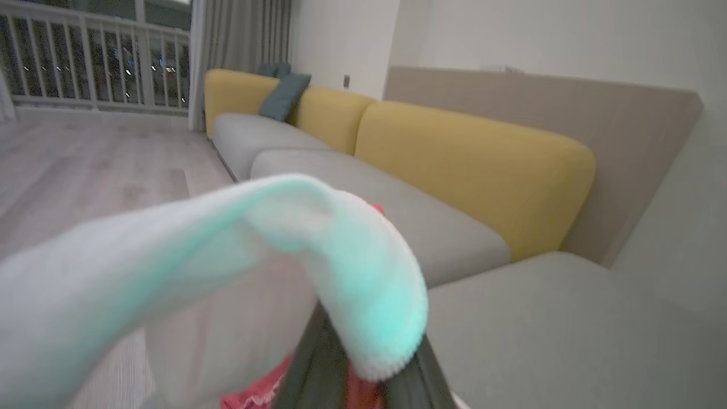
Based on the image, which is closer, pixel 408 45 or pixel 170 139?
pixel 408 45

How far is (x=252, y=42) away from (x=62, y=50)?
1.869 metres

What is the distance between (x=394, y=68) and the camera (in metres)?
1.949

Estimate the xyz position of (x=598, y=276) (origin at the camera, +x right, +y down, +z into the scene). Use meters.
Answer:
(0.592, 0.179, 0.699)

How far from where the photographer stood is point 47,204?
4.271 feet

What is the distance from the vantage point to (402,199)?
1014 mm

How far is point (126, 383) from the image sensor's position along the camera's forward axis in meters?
0.638

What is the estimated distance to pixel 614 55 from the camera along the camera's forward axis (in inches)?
49.79

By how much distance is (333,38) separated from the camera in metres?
2.675

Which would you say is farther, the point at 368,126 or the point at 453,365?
the point at 368,126

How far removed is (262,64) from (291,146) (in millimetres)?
2461

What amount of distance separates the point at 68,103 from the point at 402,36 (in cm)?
349.4

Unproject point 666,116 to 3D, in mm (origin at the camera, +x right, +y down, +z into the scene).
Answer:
(917, -268, 817)

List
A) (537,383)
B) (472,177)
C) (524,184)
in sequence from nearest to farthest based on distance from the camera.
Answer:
(537,383) → (524,184) → (472,177)

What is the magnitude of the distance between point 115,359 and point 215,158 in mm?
2005

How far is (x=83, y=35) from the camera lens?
9.001 ft

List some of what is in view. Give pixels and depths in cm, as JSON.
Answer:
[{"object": "sofa", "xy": [454, 164], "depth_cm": 119.4}]

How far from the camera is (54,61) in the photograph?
2.658 m
